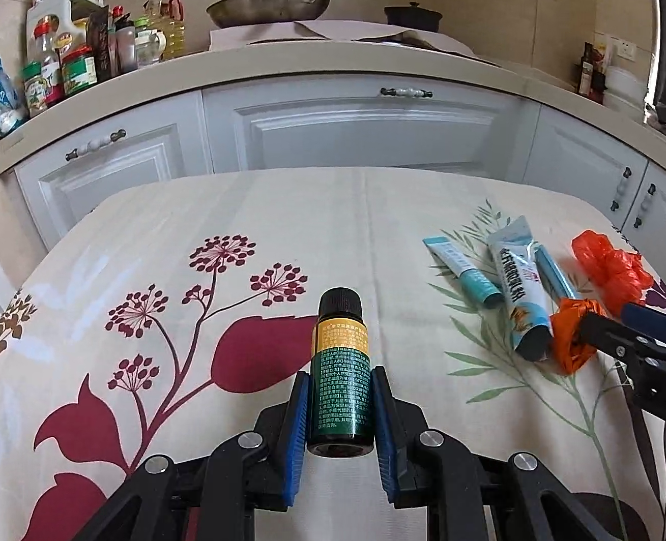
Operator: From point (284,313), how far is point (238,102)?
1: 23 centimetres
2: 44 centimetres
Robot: 2
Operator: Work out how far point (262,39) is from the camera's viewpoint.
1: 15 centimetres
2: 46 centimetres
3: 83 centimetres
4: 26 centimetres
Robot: 2
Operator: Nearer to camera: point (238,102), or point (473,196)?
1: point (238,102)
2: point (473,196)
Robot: 2
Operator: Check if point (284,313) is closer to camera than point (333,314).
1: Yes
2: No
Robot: 2
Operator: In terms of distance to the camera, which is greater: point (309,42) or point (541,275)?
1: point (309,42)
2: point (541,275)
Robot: 1
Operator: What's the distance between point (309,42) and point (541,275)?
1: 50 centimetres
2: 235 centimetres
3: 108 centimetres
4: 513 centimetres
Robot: 1
